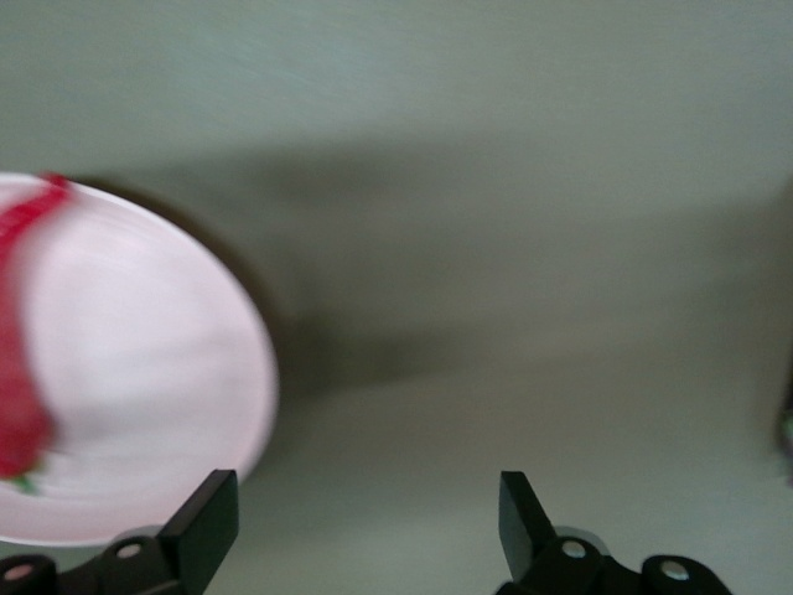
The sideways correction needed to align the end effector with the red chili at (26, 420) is 17.7 cm left.
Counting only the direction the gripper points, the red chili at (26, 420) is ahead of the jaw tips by 7.4 cm.
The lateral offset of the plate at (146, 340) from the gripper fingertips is 12.3 cm left.
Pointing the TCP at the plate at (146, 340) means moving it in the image up.
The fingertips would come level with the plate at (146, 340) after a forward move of 8.9 cm.
